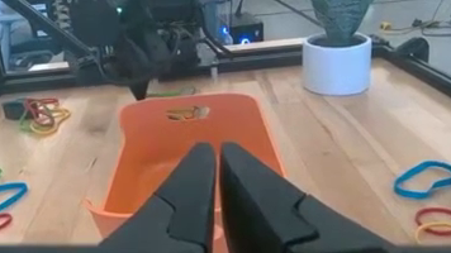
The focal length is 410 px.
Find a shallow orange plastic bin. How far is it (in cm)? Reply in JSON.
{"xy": [166, 124], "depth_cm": 45.1}
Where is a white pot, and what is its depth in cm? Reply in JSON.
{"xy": [335, 65], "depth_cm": 58.7}
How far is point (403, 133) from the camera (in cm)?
48.6
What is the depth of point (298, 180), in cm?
41.9
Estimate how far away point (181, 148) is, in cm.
45.7
